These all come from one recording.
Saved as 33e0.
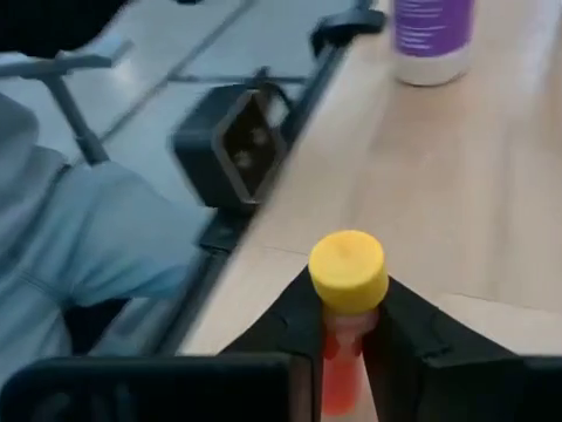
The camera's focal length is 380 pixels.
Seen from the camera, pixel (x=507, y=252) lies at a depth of 0.15 m.
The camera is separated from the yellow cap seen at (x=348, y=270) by 0.08 m.
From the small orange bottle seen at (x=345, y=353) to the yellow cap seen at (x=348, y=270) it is 0.03 m.
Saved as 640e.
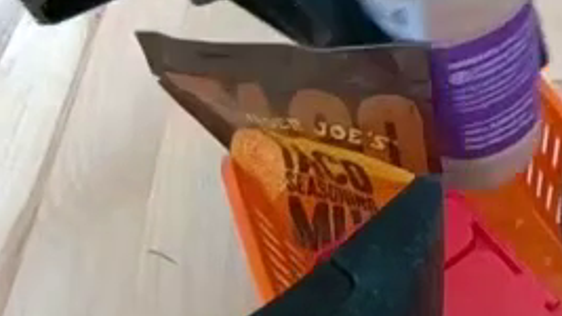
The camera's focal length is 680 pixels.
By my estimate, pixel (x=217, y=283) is 0.28 m from the camera.
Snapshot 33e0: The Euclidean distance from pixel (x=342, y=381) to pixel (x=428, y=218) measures 0.09 m.
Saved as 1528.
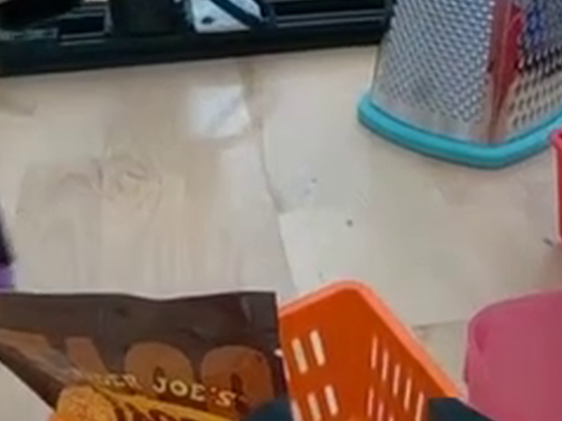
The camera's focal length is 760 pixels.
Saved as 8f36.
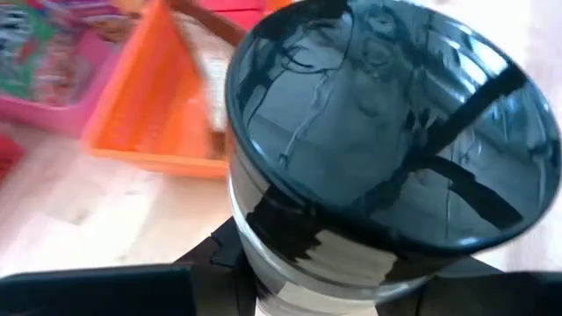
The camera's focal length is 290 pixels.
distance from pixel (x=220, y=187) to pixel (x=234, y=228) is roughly 0.14 m
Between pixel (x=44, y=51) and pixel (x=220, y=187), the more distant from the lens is pixel (x=44, y=51).
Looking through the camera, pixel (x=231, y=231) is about 0.08 m away.
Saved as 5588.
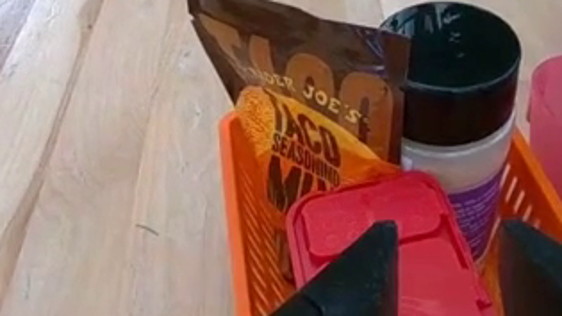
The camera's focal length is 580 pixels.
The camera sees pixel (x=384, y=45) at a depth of 0.15 m.
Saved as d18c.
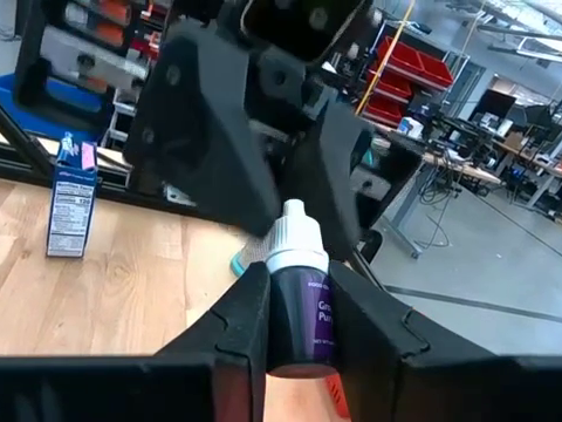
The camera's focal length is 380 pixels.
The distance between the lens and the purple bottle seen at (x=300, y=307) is 0.10 m.
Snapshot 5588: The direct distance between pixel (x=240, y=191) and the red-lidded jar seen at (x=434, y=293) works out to 0.09 m.
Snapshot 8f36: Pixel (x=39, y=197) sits 0.24 m from the camera.
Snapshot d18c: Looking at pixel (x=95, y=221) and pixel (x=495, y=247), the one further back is pixel (x=495, y=247).
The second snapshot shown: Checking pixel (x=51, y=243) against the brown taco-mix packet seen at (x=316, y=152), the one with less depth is the brown taco-mix packet seen at (x=316, y=152).
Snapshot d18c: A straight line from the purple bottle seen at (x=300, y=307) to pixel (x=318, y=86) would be 0.13 m long.
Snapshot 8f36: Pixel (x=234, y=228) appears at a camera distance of 0.08 m.
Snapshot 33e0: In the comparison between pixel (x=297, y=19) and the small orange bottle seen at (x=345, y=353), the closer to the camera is the small orange bottle seen at (x=345, y=353).
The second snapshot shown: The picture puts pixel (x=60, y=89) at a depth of 0.37 m.
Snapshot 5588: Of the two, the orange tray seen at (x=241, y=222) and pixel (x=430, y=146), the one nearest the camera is pixel (x=430, y=146).
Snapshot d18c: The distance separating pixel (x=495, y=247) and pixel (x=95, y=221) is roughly 4.23 m.
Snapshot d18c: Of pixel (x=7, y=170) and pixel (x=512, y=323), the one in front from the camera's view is pixel (x=7, y=170).
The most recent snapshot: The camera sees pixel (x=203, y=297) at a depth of 0.46 m.
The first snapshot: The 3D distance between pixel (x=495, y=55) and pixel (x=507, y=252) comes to 0.16 m.
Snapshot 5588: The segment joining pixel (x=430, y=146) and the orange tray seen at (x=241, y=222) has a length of 0.07 m.
